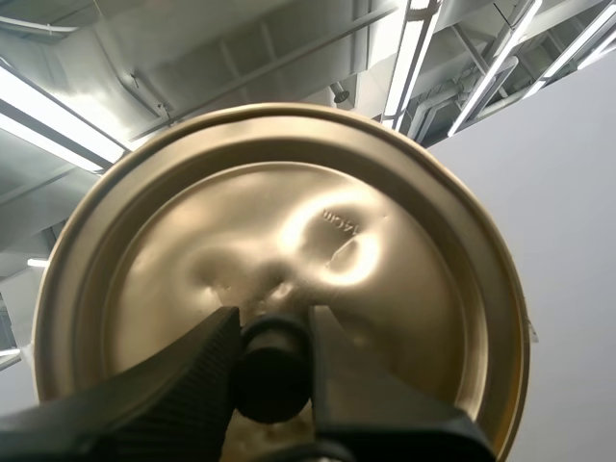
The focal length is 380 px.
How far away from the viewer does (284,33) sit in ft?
6.266

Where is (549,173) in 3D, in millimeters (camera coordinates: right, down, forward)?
(331, -78, 524)

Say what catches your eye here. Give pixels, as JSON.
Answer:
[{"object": "dented golden lid", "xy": [289, 231]}]

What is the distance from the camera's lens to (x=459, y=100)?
3.476 meters

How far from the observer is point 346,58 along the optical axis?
2207 millimetres

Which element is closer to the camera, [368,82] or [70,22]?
[70,22]

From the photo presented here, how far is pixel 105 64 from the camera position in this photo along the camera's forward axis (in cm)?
174.3

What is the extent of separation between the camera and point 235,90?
215.3 centimetres

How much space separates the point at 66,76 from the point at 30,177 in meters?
0.780

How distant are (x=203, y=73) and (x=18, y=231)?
1.753 meters

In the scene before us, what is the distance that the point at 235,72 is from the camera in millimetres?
2046

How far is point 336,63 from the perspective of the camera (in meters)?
2.213

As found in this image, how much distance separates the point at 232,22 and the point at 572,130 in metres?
1.673

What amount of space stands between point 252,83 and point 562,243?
6.533ft

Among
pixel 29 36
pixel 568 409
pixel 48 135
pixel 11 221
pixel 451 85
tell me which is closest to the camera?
pixel 568 409

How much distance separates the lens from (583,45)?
9.144ft

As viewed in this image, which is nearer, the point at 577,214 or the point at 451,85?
the point at 577,214

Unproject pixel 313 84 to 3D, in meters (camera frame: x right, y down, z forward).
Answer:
(-0.009, -0.900, 2.317)
